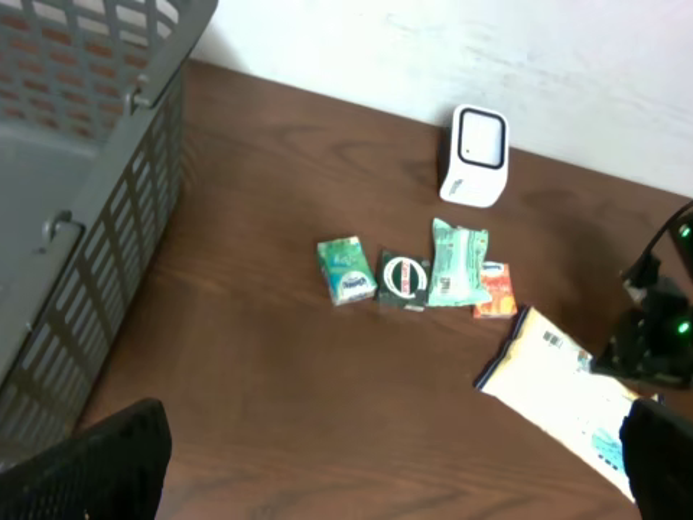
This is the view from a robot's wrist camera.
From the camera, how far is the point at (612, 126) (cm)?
70.3 cm
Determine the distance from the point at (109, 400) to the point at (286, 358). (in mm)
171 mm
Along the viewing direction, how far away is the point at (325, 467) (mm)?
476 mm
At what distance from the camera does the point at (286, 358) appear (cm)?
52.0 cm
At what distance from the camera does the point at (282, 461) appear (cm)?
47.0 cm
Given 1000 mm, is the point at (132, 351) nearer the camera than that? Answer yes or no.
yes
